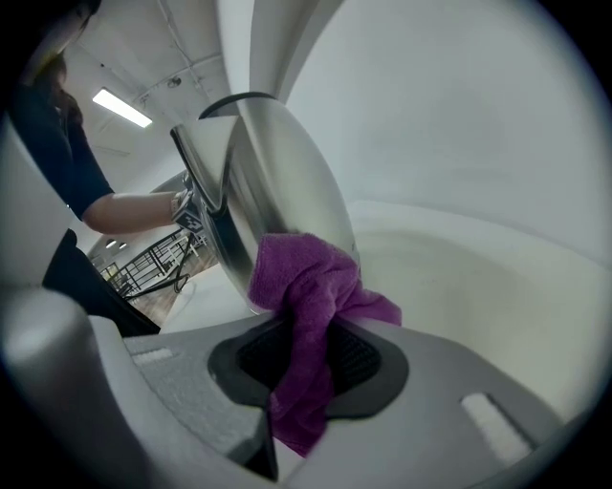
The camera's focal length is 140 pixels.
Question: Find the depth of the spot at 311,312. [cm] Just the number.
Answer: 9

Question: Roughly how far is the spot at 379,241 from the cloth near 306,287 in the actual scene (cm)? Just the number.
Answer: 19

Question: Give the depth of the cloth near 306,287 relative to the camera. [cm] Just the number.
Answer: 10

Question: Camera distance of the spot at 395,160 (cm)? Just the number.
Answer: 28

Question: Estimate depth: the spot at 439,182. [cm] Just the number.
Answer: 21

Question: Next, the distance between the spot at 256,298 and the spot at 439,182. [cm] Just the number.
Answer: 35

